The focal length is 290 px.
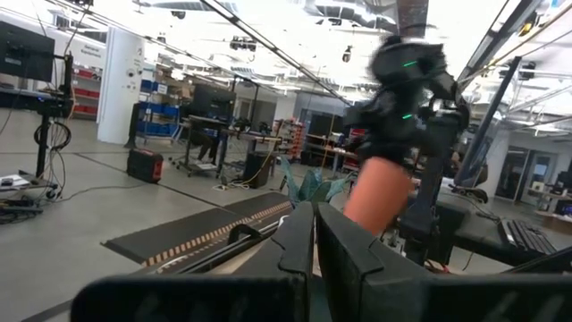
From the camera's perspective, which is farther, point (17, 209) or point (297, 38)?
point (297, 38)

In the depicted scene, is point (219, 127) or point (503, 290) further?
point (219, 127)

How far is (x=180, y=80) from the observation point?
500.3 cm

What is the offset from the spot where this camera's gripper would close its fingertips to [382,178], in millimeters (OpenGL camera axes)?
(127, -2, -315)

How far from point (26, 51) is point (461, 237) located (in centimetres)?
298.6

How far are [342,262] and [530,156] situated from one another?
17.472 ft

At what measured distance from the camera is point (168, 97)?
16.017ft

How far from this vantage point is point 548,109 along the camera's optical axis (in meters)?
4.123

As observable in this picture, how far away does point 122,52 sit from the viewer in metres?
4.231

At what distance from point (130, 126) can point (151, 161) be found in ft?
4.435

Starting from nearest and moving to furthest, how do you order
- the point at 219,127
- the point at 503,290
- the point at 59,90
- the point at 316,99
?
1. the point at 503,290
2. the point at 59,90
3. the point at 219,127
4. the point at 316,99

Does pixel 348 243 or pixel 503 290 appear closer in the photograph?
pixel 503 290

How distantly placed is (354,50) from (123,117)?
3778 millimetres

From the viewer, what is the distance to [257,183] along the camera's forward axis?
157.39 inches

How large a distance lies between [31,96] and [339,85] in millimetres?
3999

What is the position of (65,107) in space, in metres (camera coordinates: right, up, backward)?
(-1.770, 0.445, -2.272)

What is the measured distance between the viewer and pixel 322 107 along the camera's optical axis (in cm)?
497.2

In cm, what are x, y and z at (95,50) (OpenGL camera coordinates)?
(-309.3, 180.9, -457.6)

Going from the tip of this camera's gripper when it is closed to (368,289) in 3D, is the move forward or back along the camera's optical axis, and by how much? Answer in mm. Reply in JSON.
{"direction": "back", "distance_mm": 54}

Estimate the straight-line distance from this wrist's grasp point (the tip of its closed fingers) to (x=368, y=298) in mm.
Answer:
55

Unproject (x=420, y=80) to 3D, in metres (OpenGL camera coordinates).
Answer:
(0.199, 0.125, -0.434)

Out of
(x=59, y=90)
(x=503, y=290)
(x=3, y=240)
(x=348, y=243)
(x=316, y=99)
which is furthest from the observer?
(x=316, y=99)

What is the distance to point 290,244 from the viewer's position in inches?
2.77

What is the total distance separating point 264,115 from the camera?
16.922ft

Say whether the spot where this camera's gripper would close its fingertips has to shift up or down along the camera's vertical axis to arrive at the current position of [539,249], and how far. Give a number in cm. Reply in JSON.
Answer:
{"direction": "down", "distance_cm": 23.1}

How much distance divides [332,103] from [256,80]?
1388mm

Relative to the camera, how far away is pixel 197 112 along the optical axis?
3992 mm
